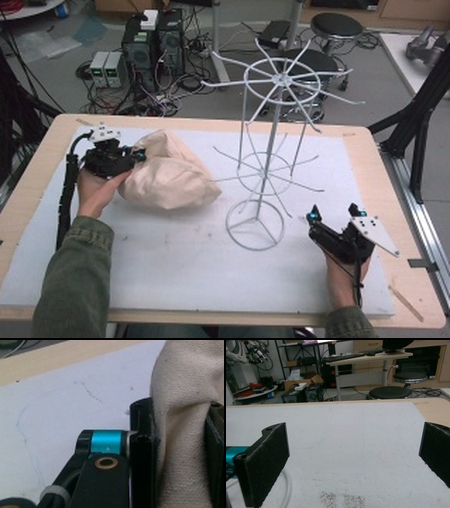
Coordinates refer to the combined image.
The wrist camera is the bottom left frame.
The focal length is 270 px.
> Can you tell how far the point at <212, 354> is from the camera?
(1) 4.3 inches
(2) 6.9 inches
(1) 4.3 inches
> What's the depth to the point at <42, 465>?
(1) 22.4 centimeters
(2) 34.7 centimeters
(1) 22.4 centimeters
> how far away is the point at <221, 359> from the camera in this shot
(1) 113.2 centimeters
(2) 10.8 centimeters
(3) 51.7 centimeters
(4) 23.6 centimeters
(2) 10.8 centimeters
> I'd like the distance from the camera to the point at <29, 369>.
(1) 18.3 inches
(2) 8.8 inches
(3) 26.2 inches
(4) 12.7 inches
(4) 12.7 inches
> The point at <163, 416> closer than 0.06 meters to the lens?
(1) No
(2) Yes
(1) No
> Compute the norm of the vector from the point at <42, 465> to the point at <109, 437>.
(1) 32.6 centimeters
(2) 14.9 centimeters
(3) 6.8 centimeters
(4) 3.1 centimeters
(2) 14.9 centimeters
